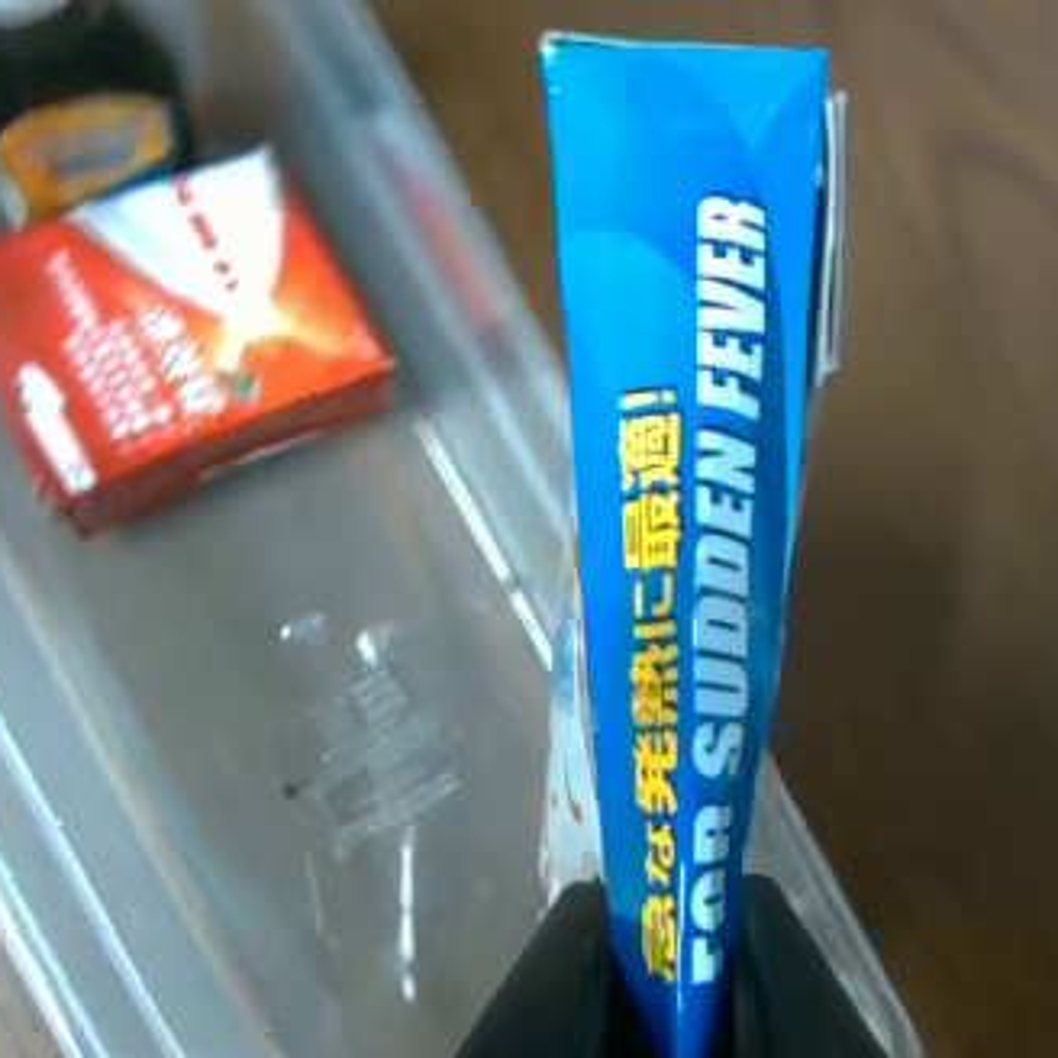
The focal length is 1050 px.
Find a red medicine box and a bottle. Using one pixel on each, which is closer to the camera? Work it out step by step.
Red medicine box: at (156, 317), depth ≈ 24.8 cm
Bottle: at (49, 69), depth ≈ 21.7 cm
Compare the depths: 21.7 < 24.8
Closer to the camera: bottle
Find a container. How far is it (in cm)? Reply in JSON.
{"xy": [214, 704], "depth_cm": 27.4}
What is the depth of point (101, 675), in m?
0.27
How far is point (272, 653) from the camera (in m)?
0.28
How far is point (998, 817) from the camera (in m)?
0.34
